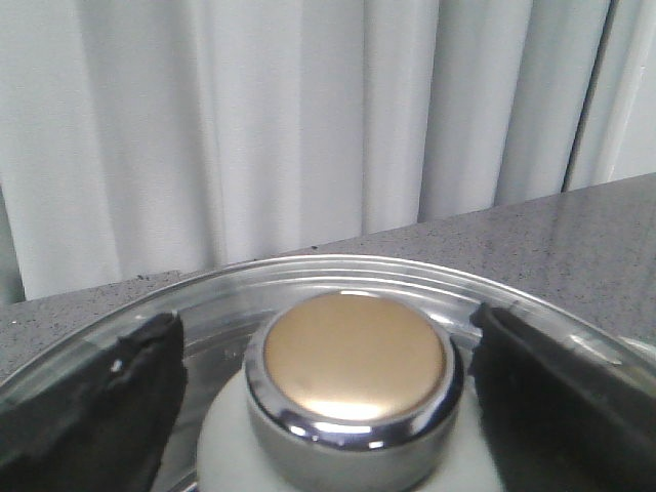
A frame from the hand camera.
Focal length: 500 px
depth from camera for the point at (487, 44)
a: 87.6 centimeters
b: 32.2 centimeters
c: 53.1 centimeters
c
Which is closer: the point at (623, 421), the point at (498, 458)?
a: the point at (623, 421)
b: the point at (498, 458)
a
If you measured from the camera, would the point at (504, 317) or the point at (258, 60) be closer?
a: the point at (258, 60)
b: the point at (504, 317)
b
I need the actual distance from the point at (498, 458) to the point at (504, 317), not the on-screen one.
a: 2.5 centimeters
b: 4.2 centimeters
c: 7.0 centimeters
a
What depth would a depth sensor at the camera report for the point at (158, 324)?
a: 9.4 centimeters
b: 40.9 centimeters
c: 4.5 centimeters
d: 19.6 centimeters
a
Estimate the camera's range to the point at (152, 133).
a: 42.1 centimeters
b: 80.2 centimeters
a
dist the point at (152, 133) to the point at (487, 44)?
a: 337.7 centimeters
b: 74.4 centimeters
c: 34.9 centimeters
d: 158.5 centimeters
c
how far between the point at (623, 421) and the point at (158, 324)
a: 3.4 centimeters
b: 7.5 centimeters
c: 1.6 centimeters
b
